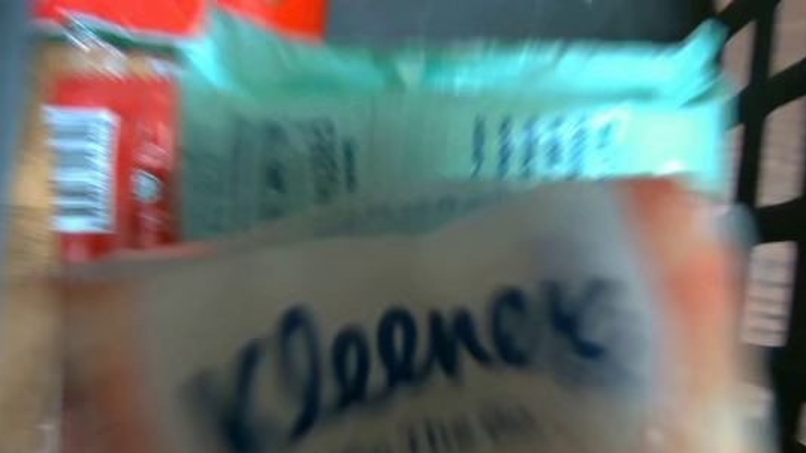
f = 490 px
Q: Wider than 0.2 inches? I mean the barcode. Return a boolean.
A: true
